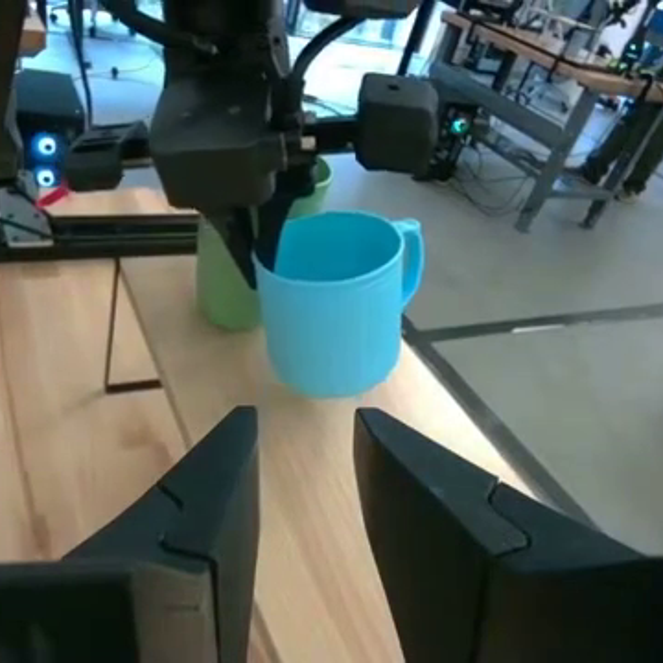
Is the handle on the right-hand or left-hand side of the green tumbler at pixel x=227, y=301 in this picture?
Right
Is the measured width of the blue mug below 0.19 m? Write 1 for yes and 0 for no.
1
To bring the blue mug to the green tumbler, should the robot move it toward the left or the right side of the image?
Left
